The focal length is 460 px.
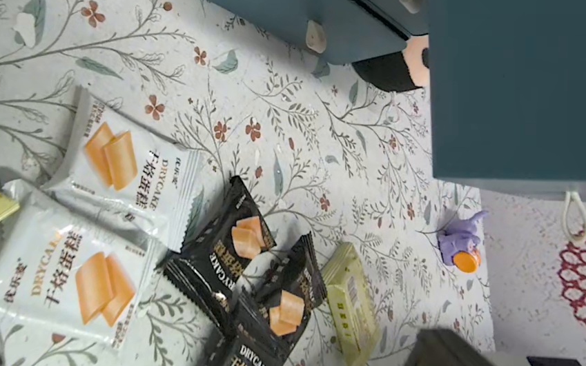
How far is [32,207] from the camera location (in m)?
0.19

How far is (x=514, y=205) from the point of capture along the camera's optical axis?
82.4cm

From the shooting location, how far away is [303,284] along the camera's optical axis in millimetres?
347

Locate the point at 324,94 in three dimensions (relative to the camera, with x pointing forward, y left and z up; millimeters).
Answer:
(418, -25, 76)

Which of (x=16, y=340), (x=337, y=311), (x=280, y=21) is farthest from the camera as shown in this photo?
(x=337, y=311)

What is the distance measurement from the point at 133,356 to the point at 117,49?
0.15 m

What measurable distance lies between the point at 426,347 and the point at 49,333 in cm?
17.1

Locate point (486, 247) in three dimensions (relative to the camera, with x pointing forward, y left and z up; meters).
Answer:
(0.841, -0.303, -0.088)

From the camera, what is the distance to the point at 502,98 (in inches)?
7.65

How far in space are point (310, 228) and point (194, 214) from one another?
0.12 metres

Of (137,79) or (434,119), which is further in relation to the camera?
(137,79)

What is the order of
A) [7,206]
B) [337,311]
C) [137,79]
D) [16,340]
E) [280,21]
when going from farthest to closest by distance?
[337,311] > [280,21] > [137,79] > [16,340] > [7,206]

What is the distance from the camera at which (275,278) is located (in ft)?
1.11

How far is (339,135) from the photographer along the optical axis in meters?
0.43

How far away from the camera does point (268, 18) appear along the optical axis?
1.073 feet

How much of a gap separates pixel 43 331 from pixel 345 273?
245 mm

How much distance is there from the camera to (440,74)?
0.21 m

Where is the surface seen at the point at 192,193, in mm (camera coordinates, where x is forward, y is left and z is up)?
(271, 61, -5)

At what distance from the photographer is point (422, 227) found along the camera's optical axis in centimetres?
58.1

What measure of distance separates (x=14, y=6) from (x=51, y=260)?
112 mm

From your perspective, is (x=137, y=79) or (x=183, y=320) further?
(x=183, y=320)

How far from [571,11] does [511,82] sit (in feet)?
0.10

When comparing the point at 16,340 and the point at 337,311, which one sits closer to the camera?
the point at 16,340
